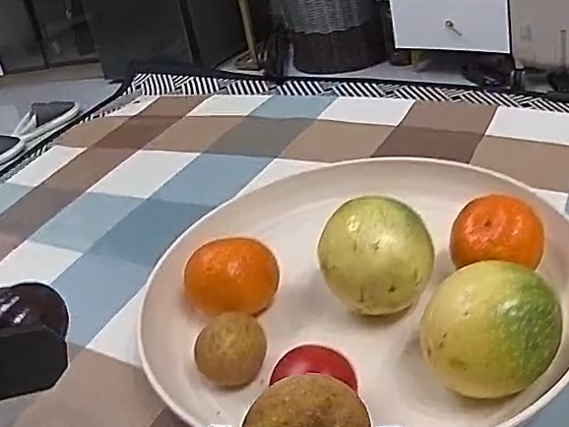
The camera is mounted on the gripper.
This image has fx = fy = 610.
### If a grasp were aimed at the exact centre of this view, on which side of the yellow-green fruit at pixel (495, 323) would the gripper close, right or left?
left

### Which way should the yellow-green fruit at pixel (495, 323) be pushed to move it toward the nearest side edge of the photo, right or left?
right

